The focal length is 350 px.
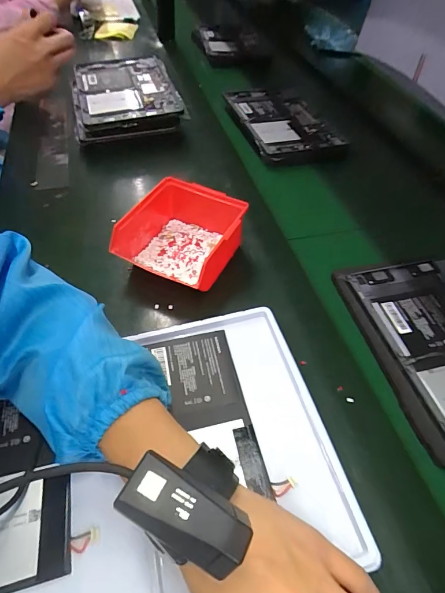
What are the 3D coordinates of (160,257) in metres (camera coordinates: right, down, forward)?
(-0.080, -0.050, 0.452)

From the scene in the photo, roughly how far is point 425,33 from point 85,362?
1054 mm

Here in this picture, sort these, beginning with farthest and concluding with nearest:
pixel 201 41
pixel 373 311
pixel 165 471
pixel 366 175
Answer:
pixel 201 41
pixel 366 175
pixel 373 311
pixel 165 471

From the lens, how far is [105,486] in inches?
11.09

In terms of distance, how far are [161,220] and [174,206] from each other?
2.9 cm

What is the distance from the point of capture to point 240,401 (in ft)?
1.085

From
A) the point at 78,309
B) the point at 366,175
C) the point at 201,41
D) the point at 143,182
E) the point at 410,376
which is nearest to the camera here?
the point at 78,309

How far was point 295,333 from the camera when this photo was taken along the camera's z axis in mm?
400

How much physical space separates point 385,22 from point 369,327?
0.751m

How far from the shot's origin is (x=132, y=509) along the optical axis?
181 millimetres

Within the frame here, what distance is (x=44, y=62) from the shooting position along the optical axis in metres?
0.475

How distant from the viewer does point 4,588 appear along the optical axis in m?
0.244

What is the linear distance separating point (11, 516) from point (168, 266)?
0.936 ft

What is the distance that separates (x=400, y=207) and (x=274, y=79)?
489mm

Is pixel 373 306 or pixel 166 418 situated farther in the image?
pixel 373 306

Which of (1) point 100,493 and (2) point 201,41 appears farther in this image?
(2) point 201,41

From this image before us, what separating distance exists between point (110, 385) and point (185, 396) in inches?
3.78

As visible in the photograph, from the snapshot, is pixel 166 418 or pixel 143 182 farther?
pixel 143 182

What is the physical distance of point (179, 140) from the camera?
61.2cm

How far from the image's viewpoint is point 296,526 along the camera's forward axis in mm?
230

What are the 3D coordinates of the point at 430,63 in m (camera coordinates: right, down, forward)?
(0.550, -0.614, 0.923)

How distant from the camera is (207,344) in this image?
1.201 ft

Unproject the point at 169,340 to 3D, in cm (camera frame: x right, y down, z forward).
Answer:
(-5.7, 4.6, 37.3)
